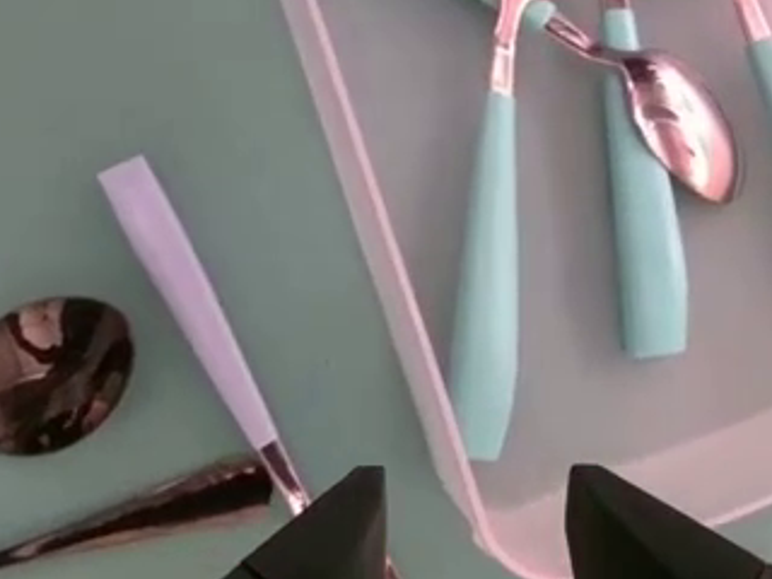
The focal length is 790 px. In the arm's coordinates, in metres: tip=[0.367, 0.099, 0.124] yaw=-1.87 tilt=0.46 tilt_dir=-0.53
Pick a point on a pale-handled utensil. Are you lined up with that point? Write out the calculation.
Pale-handled utensil: at (194, 302)
Where the gripper would land: (415, 479)
Error right in the image ~ -0.063 m
Error up in the image ~ 0.049 m
Image right, in the arm's axes = (cos(yaw), sin(yaw)) = (cos(-1.87), sin(-1.87)) = (-0.295, -0.956)
Image up, in the arm's axes = (-sin(yaw), cos(yaw)) = (0.956, -0.295)
Move = error right * image right + error up * image up = -0.063 * (-0.295, -0.956) + 0.049 * (0.956, -0.295) = (0.065, 0.046) m
Goal = tip + move = (0.367, 0.099) + (0.065, 0.046) = (0.432, 0.145) m
Distance to move = sqrt(0.065**2 + 0.046**2) = 0.080 m
Lined up (within 0.02 m)? 0.080 >= 0.02, so no
